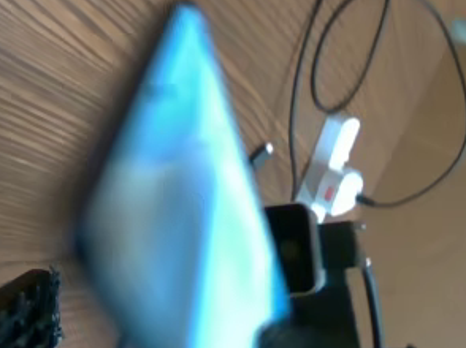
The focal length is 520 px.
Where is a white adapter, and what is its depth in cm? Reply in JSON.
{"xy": [333, 181], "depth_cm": 58.2}
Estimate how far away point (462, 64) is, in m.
0.99
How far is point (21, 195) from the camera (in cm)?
26.4
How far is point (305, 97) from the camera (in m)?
0.52
